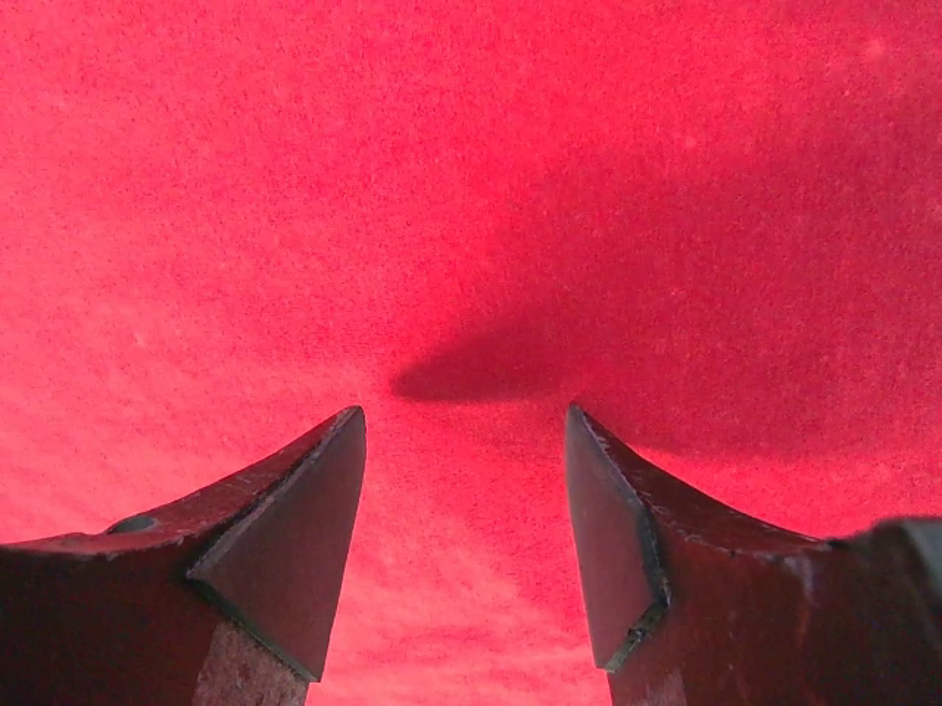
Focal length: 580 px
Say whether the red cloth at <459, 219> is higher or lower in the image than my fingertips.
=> higher
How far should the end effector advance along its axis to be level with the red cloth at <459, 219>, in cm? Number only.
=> 2.9
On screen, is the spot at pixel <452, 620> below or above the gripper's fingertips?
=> below
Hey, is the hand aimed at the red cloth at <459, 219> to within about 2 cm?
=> no
